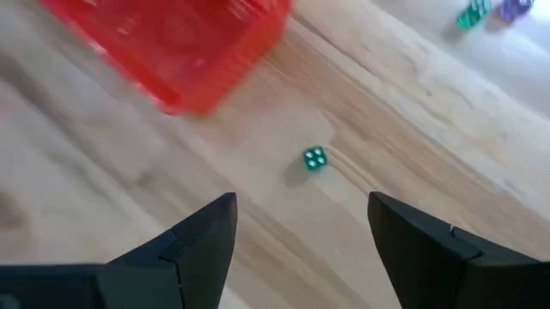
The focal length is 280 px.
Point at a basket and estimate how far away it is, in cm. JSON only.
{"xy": [180, 43], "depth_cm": 20.6}
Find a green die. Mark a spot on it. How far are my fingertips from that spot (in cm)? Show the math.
Where the fingertips would meet: pixel (307, 201), depth ≈ 10.9 cm
Green die: pixel (314, 159), depth ≈ 17.7 cm
Ahead = object depth − fingertip depth = 17.7 − 10.9 = 6.8 cm
Right of the fingertips ≈ 1.1 cm
Down from the fingertips ≈ -1.5 cm
Total distance = √(ahead² + right² + down²) = √(6.8² + 1.1² + (-1.5)²) = 7.0 cm
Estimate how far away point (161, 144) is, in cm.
19.5
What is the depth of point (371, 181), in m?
0.183
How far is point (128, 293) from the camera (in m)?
0.042
